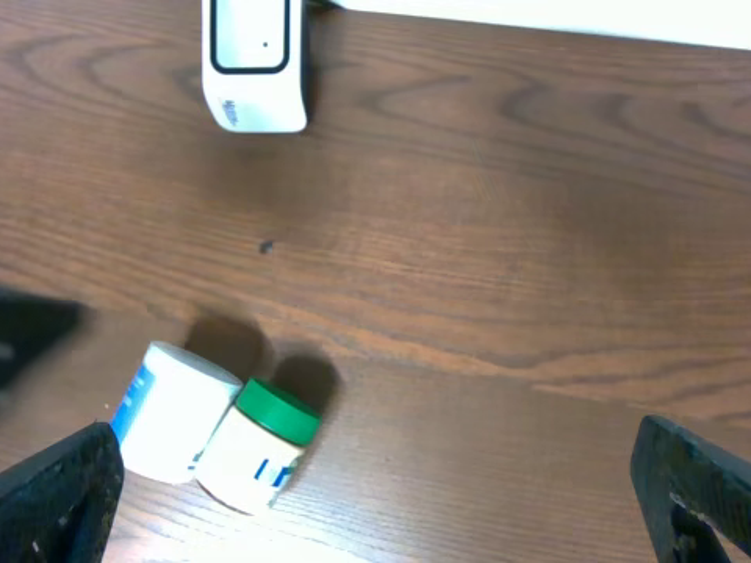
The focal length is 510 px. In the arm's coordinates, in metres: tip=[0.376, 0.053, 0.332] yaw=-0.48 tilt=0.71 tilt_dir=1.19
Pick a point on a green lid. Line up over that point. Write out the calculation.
Green lid: pixel (266, 404)
Where the gripper would land: (405, 435)
Error right in the picture ≈ -0.102 m
Error up in the picture ≈ 0.023 m
Picture right, in the arm's axes = (cos(yaw), sin(yaw)) = (cos(-0.48), sin(-0.48)) = (0.887, -0.462)
Picture up, in the arm's axes = (-sin(yaw), cos(yaw)) = (0.462, 0.887)
Move = error right * picture right + error up * picture up = -0.102 * (0.887, -0.462) + 0.023 * (0.462, 0.887) = (-0.080, 0.068) m
Goal = tip + move = (0.376, 0.053) + (-0.080, 0.068) = (0.296, 0.121) m
Length of the move = sqrt((-0.080)^2 + 0.068^2) = 0.105 m
Lined up already (within 0.02 m)? 0.105 >= 0.02, so no
